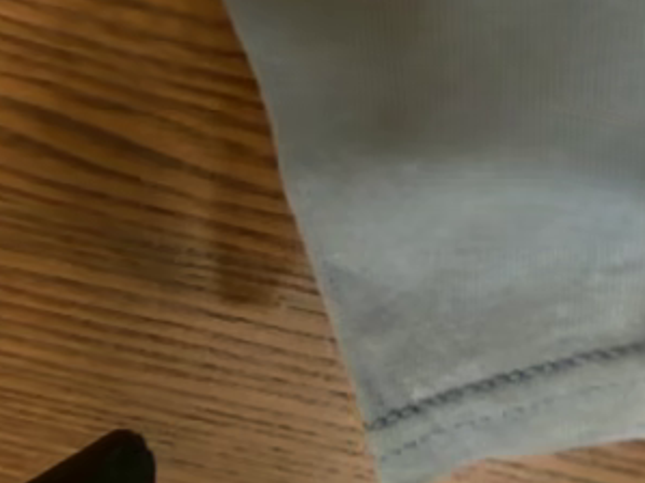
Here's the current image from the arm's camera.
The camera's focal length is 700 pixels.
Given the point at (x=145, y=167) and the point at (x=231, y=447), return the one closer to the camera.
The point at (x=145, y=167)
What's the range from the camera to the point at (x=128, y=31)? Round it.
Roughly 4 inches
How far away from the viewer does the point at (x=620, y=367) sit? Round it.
Roughly 4 inches
